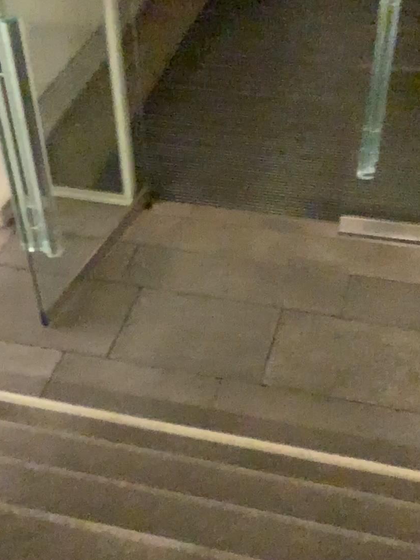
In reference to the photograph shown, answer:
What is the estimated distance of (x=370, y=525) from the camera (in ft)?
8.98

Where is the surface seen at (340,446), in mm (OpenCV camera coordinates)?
(552, 706, 3405)

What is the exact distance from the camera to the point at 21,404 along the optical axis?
3.53m

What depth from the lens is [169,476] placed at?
2.98m

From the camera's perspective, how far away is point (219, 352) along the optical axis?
397cm

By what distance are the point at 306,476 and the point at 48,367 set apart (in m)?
1.43

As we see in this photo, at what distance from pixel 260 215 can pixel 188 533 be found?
2.59 metres

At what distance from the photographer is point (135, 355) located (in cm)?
396

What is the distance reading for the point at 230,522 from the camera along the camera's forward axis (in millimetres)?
2667

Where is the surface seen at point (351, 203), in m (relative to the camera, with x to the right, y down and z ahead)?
(0.85, -0.45, 4.90)

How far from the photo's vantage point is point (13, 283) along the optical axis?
14.4 ft

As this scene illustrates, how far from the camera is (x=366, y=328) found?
408 centimetres

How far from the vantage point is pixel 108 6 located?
162 inches

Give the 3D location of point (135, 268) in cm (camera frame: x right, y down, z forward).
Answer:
(-41, -6, 449)
